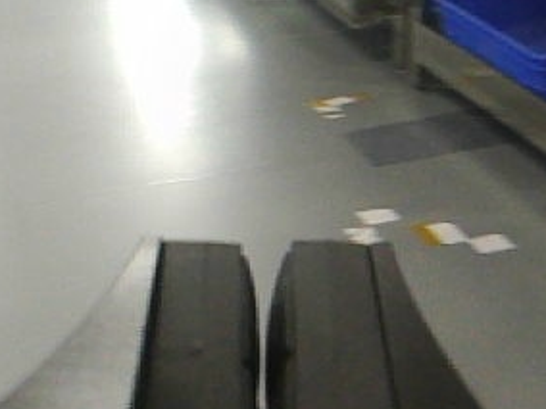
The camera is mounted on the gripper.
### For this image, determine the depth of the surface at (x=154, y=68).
It's roughly 2.42 m from the lens.

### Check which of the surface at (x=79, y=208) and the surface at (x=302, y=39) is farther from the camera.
The surface at (x=302, y=39) sits farther back.

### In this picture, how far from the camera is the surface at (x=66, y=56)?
It's 2.57 m away.

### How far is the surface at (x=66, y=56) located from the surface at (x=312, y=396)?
Close to 2.58 m.

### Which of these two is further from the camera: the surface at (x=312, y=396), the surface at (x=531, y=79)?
The surface at (x=531, y=79), by depth.

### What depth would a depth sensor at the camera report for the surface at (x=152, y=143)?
Roughly 2.00 m.

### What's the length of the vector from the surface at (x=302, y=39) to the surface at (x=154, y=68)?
My estimate is 0.50 m.

